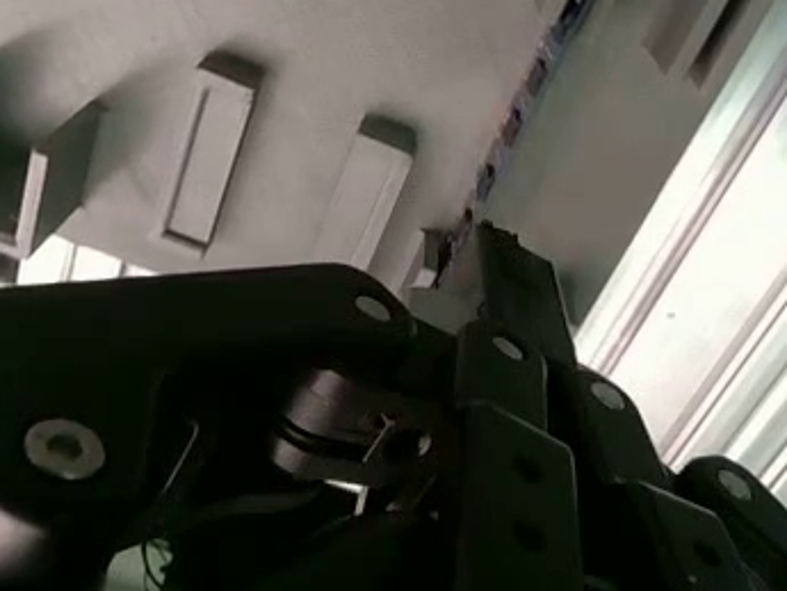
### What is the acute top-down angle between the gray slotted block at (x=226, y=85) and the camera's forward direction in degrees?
17

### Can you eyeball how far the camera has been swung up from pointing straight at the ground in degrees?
28

